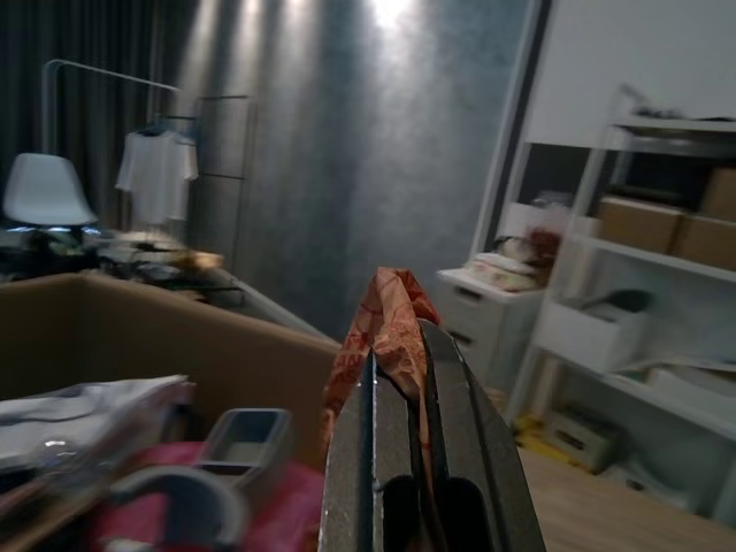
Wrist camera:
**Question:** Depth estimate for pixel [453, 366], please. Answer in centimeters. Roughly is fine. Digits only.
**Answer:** 8

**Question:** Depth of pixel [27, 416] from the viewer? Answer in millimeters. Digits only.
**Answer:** 376

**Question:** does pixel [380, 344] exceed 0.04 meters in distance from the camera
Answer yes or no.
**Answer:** Yes.

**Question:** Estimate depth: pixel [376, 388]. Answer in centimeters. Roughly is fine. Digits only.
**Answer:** 8

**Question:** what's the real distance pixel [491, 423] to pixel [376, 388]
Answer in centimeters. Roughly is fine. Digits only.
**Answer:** 2

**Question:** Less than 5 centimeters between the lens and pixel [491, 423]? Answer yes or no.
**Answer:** No.

